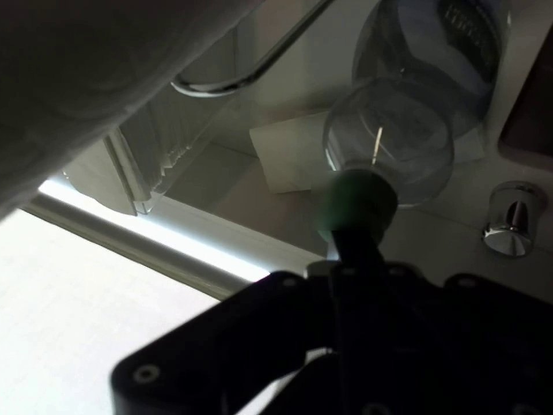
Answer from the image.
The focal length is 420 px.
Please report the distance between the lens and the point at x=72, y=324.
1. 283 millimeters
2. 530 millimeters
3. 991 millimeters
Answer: 2. 530 millimeters
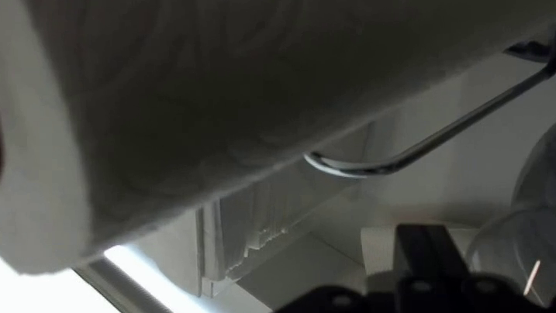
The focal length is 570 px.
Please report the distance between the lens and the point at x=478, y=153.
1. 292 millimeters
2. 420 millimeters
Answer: 2. 420 millimeters
